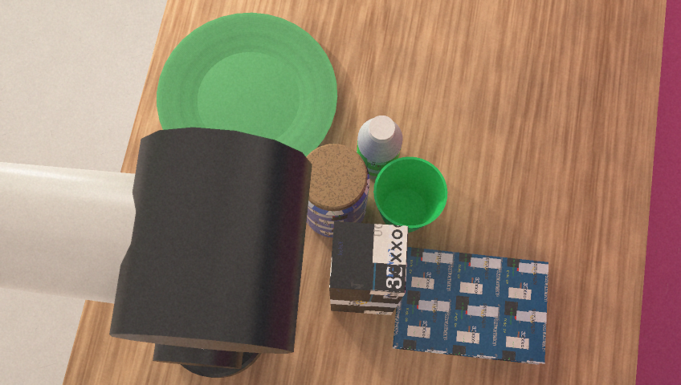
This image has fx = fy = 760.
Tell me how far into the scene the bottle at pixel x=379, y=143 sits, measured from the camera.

890 millimetres

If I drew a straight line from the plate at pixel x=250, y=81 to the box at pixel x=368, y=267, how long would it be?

384 millimetres

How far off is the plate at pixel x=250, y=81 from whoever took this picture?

1021 millimetres

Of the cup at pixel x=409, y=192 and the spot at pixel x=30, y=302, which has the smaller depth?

The cup at pixel x=409, y=192

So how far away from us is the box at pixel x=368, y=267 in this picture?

748 millimetres

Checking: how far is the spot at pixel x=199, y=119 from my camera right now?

1006 millimetres

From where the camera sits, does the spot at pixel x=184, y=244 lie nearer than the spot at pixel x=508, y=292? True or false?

True

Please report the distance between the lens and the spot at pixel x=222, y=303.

354 millimetres

